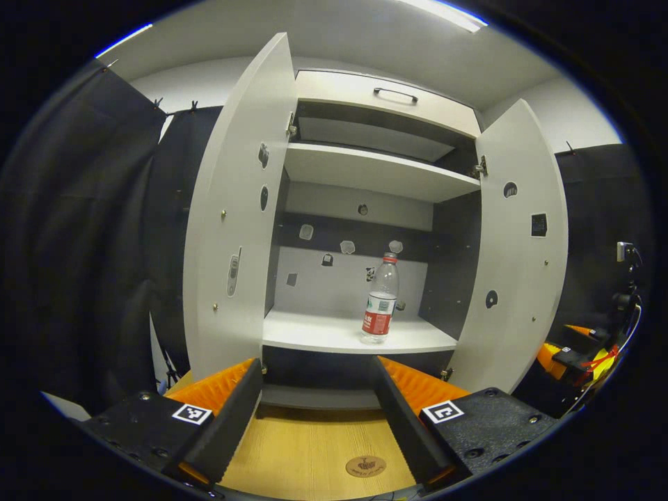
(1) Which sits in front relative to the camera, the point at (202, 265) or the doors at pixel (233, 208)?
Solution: The point at (202, 265).
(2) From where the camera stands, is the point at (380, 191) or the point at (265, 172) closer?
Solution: The point at (265, 172).
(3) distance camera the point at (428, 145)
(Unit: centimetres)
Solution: About 55.5 cm.
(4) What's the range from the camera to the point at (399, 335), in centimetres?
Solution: About 49.6 cm.
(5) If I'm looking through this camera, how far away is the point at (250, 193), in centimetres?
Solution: About 24.4 cm.
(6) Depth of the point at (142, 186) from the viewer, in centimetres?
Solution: About 68.4 cm.
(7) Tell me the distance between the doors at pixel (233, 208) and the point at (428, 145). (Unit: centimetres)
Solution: About 61.0 cm.
